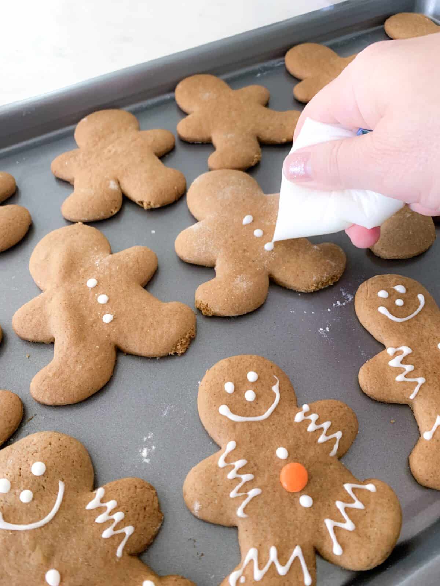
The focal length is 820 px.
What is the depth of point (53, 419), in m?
0.364
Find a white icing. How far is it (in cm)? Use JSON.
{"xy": [239, 476], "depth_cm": 33.9}
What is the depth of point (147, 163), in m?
0.440
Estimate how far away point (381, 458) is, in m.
0.351
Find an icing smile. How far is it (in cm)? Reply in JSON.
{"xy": [257, 418], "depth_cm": 35.2}
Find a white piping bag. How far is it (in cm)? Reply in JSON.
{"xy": [327, 203], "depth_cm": 36.7}
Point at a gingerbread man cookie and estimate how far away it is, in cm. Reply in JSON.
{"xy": [95, 312], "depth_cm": 38.4}
